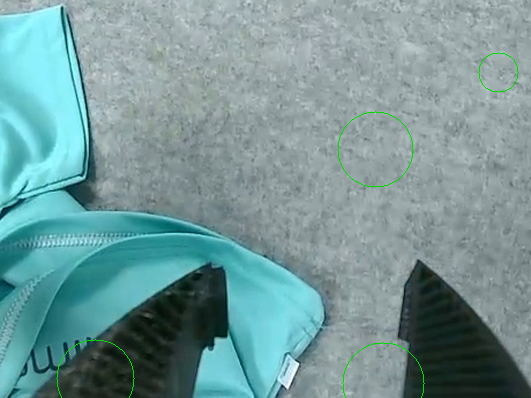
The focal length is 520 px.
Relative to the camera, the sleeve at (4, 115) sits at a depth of 30.4 centimeters.
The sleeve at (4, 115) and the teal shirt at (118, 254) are 11.1 centimeters apart.
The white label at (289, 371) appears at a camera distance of 28.7 centimeters.
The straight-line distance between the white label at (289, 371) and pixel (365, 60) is 18.3 centimeters.
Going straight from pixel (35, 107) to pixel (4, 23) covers 5.6 centimeters.
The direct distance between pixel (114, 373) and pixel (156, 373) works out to 0.7 centimeters.
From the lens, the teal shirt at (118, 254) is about 28.1 centimeters away.
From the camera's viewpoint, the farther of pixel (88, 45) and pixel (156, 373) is pixel (88, 45).
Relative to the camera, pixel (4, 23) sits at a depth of 30.9 centimeters.
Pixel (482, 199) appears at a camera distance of 30.3 centimeters.
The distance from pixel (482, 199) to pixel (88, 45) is 24.6 centimeters.
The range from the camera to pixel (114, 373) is 9.3 centimeters.
